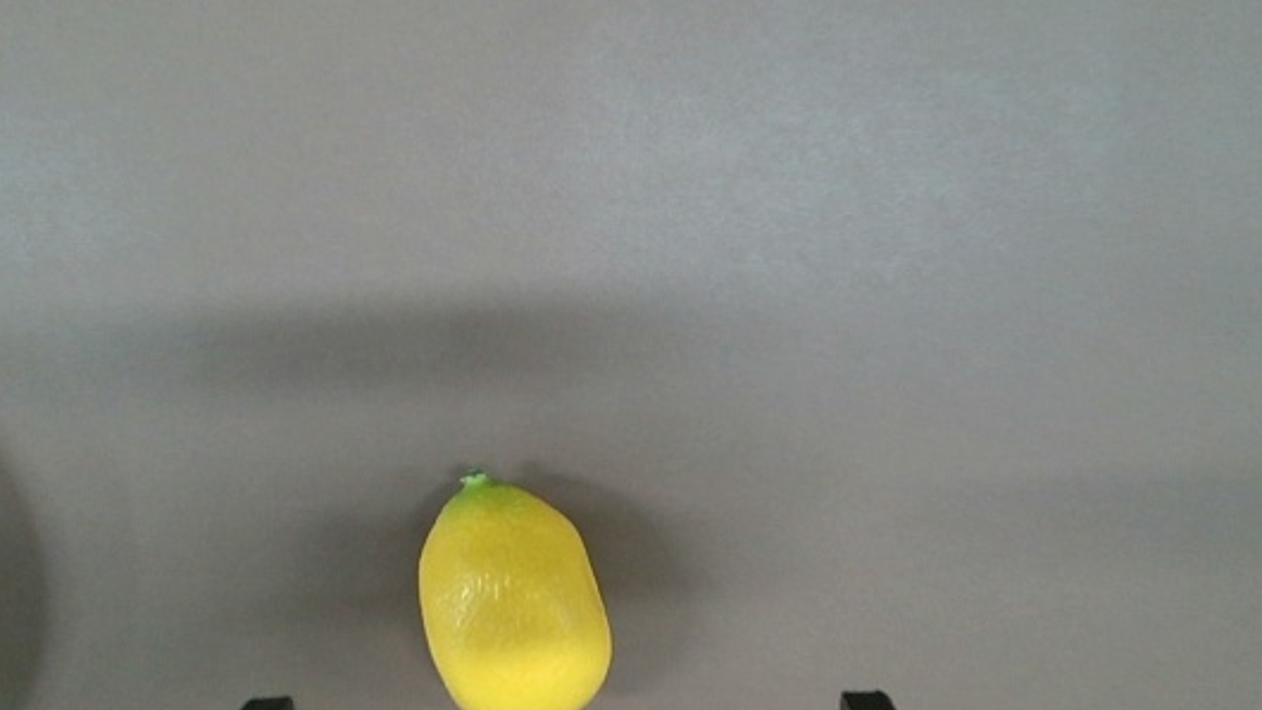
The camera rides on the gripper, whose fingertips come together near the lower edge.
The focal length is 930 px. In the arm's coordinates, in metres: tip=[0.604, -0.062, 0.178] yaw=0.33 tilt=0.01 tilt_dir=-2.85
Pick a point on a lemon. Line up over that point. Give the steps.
Lemon: at (515, 603)
Where the gripper would land: (604, 474)
Error right in the image ≈ -0.027 m
Error up in the image ≈ -0.030 m
Image right, in the arm's axes = (cos(yaw), sin(yaw)) = (cos(0.33), sin(0.33)) = (0.946, 0.324)
Image up, in the arm's axes = (-sin(yaw), cos(yaw)) = (-0.324, 0.946)
Move = error right × image right + error up × image up = -0.027 × (0.946, 0.324) + (-0.030) × (-0.324, 0.946) = (-0.016, -0.037) m
Target = tip + move = (0.604, -0.062) + (-0.016, -0.037) = (0.588, -0.099) m
Length of the move = √((-0.016)² + (-0.037)²) = 0.040 m
Lined up to begin with (within 0.02 m)? 0.040 ≥ 0.02, so no
